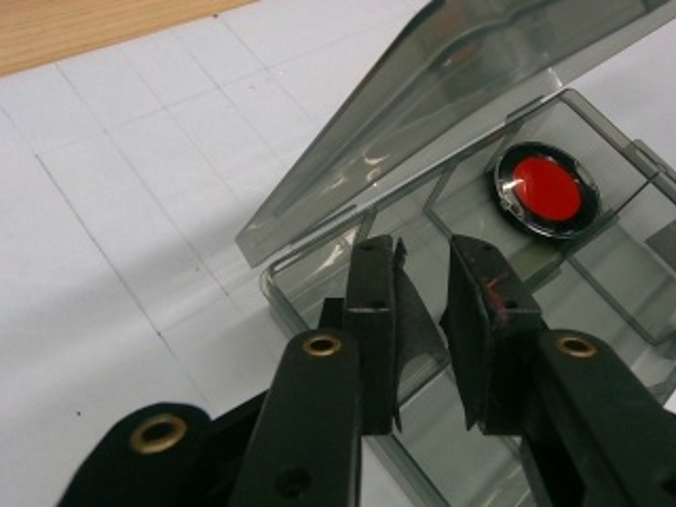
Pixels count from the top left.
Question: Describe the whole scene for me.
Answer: A black two-fingered gripper reaches in from the bottom of the view over a clear plastic box with dividers and a raised lid. A round red object with a dark, shiny rim lies in one of the compartments. The box rests on white paper marked with thin lines, and a wooden surface shows at the top left.

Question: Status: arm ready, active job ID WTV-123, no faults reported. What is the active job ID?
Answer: The active job ID is WTV-123.

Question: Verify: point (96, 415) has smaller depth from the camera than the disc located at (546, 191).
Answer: Yep

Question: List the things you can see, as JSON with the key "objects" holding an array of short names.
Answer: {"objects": ["black gripper", "clear plastic box with lid", "red round object with dark rim", "white paper with thin lines", "wooden surface"]}

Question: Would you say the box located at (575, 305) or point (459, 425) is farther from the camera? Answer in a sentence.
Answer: It would be the box located at (575, 305).

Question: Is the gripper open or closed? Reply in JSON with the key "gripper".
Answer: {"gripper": "open"}

